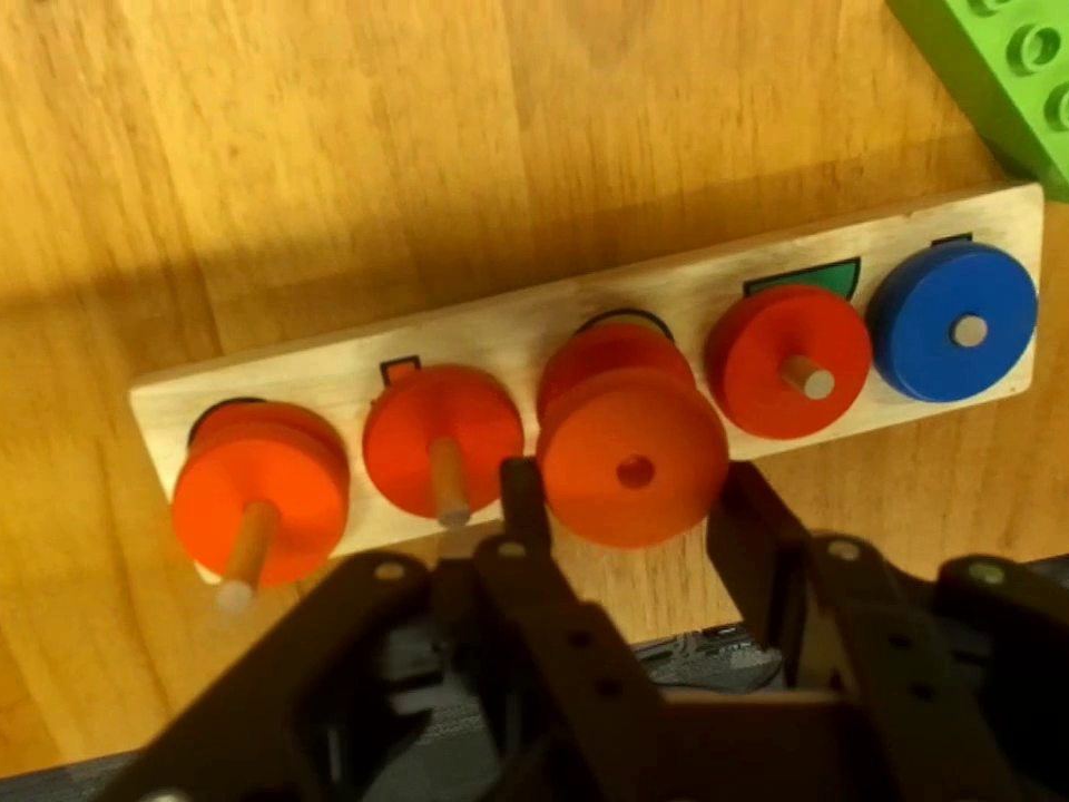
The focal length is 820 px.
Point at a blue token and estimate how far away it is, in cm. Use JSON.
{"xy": [947, 345], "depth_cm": 18.3}
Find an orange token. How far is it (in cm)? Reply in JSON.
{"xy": [623, 429], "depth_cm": 15.3}
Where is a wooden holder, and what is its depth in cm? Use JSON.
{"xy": [480, 322], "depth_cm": 17.9}
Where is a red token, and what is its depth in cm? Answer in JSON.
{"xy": [607, 349], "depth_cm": 17.0}
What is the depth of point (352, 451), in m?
0.186
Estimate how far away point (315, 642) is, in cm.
10.2
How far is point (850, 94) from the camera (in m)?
0.183
